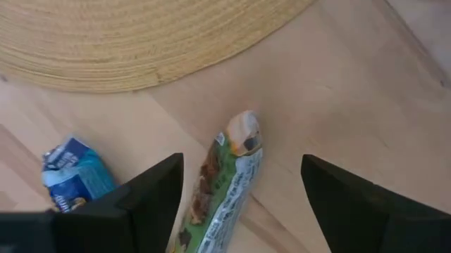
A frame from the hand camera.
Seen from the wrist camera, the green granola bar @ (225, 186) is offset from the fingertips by 1.0cm left.
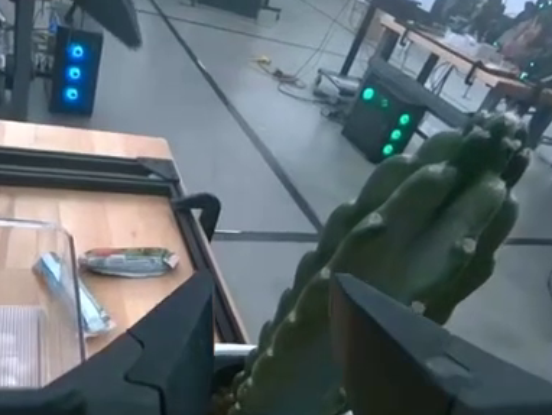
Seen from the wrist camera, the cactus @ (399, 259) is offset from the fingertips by 5.2cm right.
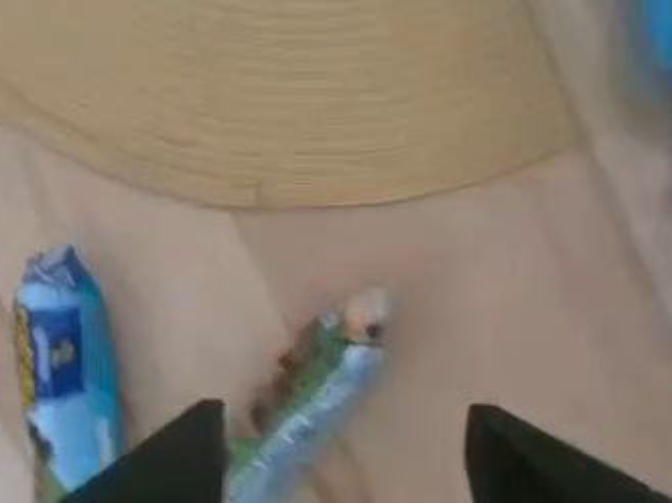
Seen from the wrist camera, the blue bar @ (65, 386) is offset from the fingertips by 8.8cm left.
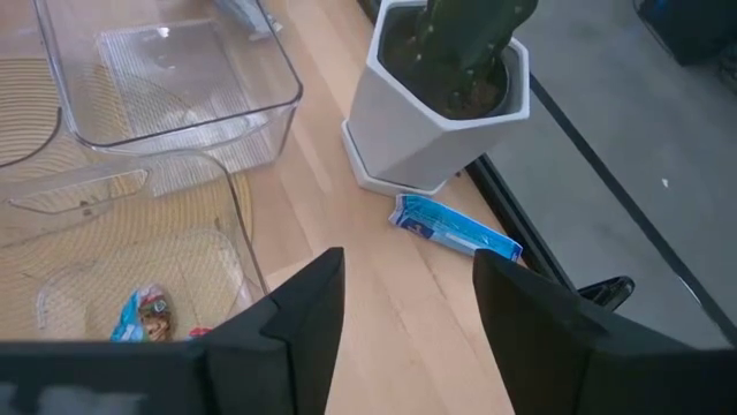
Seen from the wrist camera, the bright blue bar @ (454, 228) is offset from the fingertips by 7.1cm right.
